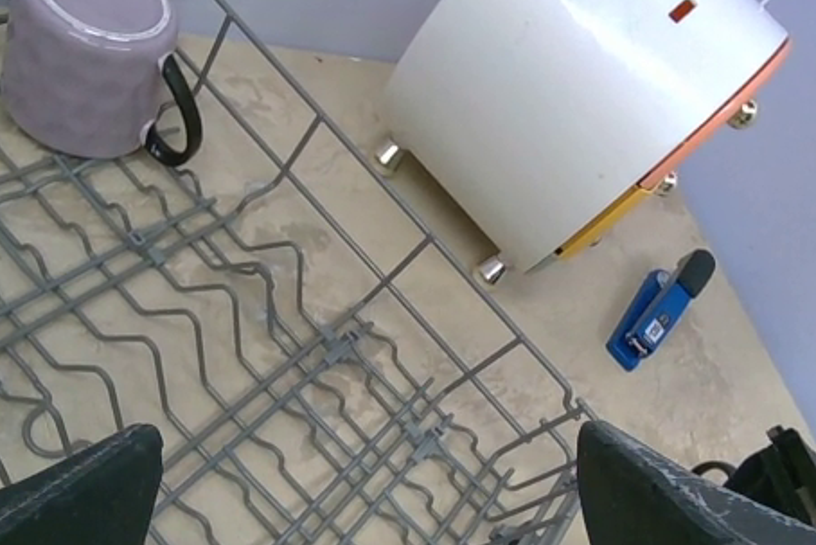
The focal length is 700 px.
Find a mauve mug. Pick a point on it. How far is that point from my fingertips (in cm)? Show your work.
Where the fingertips would meet: pixel (367, 438), depth ≈ 14.8 cm
Mauve mug: pixel (92, 36), depth ≈ 35.8 cm
Ahead = object depth − fingertip depth = 35.8 − 14.8 = 21.0 cm
Right of the fingertips ≈ -15.4 cm
Down from the fingertips ≈ -17.2 cm
Straight-line distance = √(ahead² + right² + down²) = √(21.0² + (-15.4)² + (-17.2)²) = 31.2 cm
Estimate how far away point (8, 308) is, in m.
0.364
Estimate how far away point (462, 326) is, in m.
0.539
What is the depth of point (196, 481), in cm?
37.9
